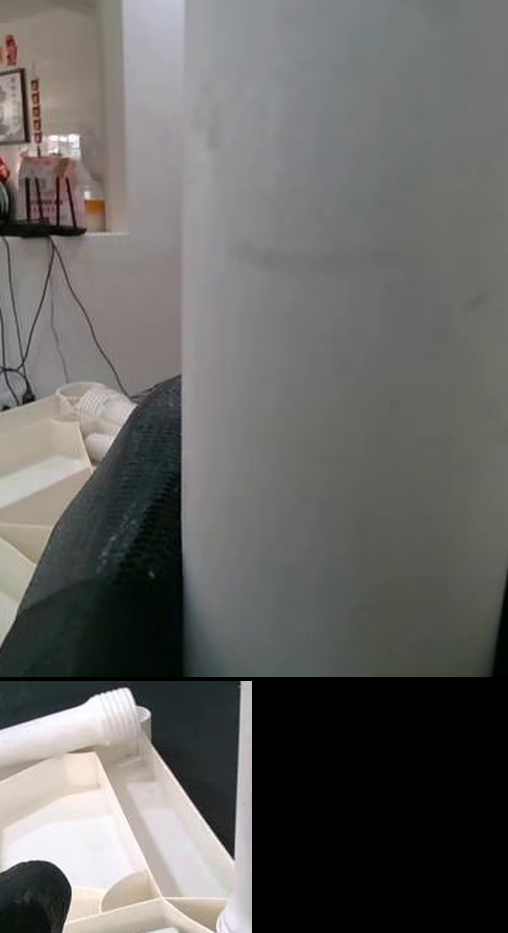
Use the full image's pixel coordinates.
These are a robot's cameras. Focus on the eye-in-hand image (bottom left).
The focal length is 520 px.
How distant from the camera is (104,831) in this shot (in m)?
0.413

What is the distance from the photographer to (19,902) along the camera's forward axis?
0.084 m

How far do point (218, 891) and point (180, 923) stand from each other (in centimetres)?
6.5

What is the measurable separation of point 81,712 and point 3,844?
13.1 centimetres

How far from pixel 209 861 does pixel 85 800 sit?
13.9 cm

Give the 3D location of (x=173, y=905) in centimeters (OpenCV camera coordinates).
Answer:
(2.7, 5.4, 29.2)

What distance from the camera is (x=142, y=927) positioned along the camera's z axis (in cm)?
29.3

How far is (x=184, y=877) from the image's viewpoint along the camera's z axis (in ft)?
1.176

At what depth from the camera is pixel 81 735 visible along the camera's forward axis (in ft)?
1.503

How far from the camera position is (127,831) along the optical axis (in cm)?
36.7

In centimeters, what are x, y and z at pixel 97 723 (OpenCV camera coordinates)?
(-2.2, -7.1, 45.6)

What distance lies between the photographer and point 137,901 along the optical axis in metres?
0.313

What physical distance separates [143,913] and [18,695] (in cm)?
50.4

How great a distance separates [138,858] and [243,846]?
0.374 feet

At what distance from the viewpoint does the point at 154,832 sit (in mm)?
406

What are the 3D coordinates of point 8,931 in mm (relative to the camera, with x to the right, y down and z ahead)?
(-17, 18, 79)

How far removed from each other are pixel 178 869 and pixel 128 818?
2.98 inches

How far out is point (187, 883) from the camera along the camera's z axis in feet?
1.158
